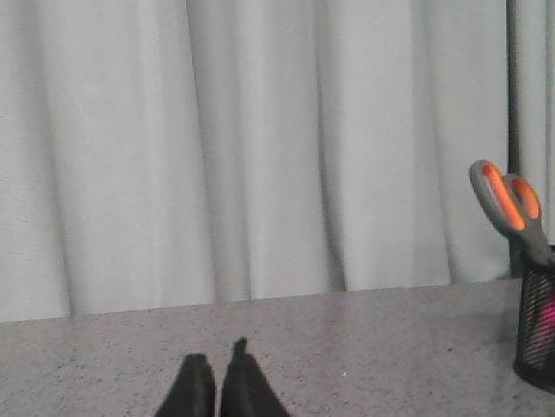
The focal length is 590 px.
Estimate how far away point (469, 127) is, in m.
0.71
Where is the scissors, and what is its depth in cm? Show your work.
Position in the image: (509, 198)
Endpoints: (489, 162), (540, 264)
Apparent span = sqrt((540 - 489)^2 + (264 - 162)^2) = 114 px
Physical span ≈ 9.0 cm
Distance from the camera = focal length * physical span / apparent span = 590 * 9.0 / 114 = 46.6 cm
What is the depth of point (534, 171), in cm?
71.4
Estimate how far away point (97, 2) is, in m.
0.59
